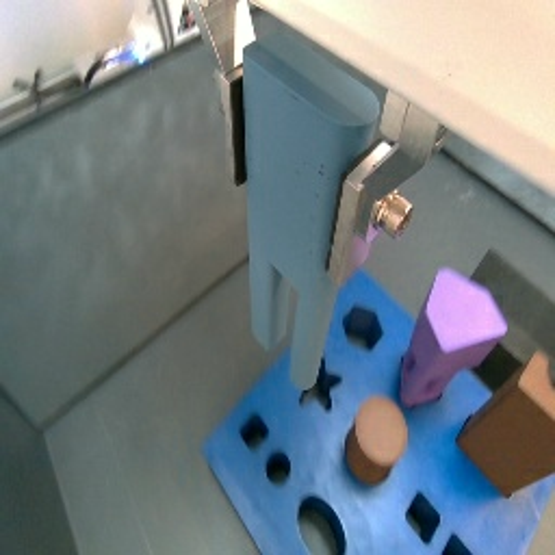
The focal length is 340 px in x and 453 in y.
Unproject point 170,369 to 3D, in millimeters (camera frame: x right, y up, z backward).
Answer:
(-119, -79, -399)

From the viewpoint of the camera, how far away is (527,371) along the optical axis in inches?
9.06

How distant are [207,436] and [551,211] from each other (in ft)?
1.70

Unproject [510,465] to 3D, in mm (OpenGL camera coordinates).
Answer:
(189, -110, -265)

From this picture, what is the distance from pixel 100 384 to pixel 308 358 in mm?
298

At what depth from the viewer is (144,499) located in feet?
1.10

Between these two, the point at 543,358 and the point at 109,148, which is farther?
the point at 109,148

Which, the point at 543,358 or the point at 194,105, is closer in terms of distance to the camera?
the point at 543,358

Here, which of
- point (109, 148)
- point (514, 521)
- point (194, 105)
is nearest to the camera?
point (514, 521)

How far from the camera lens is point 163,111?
15.92 inches

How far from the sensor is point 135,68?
1.297 ft

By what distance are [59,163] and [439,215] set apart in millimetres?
498

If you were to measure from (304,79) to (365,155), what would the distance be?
0.094ft

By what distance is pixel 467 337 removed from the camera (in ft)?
0.79

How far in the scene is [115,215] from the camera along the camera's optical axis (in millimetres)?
387

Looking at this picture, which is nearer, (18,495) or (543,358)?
(543,358)

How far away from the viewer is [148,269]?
0.41 m

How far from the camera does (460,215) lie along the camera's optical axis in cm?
50.2

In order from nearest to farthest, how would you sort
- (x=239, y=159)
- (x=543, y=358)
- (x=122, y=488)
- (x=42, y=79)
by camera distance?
1. (x=239, y=159)
2. (x=543, y=358)
3. (x=122, y=488)
4. (x=42, y=79)

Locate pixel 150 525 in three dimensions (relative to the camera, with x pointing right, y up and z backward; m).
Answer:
(-0.117, -0.179, -0.326)

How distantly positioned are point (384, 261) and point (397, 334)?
4.99 inches

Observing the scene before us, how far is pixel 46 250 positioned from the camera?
360 mm

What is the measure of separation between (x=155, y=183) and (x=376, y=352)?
29.0 centimetres
